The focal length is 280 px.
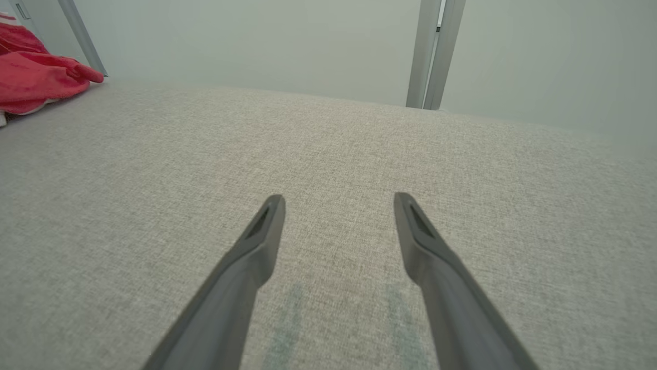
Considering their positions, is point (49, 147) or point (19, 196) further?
point (49, 147)

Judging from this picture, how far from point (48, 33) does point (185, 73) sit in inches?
15.69

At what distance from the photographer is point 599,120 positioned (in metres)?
0.50

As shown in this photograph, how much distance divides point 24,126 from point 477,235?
0.47m

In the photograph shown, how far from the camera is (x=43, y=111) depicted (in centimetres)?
32.5

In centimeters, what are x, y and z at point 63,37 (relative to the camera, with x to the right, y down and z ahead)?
(-76.4, -42.5, 73.9)

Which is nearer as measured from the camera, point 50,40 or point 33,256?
point 33,256

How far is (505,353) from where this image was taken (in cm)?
5.4

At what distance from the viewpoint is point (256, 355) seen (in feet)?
0.38

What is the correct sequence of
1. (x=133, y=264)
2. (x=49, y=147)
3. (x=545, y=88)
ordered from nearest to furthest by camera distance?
1. (x=133, y=264)
2. (x=49, y=147)
3. (x=545, y=88)

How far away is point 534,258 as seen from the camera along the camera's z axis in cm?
14.9

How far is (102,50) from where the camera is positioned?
808mm

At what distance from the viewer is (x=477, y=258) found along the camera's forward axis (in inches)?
5.89

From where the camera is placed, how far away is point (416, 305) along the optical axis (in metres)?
0.13

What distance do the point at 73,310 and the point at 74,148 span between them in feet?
0.61

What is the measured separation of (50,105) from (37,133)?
9.3 centimetres

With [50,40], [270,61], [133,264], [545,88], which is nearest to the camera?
[133,264]

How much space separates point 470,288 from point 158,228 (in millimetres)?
174

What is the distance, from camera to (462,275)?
72mm

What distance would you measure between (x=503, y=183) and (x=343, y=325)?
6.16 inches

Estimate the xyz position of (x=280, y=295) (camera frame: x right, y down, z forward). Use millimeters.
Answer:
(-24, 54, 135)

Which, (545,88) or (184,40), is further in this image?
(184,40)

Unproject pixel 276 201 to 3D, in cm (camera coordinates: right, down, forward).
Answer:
(-1.9, 0.6, 10.2)
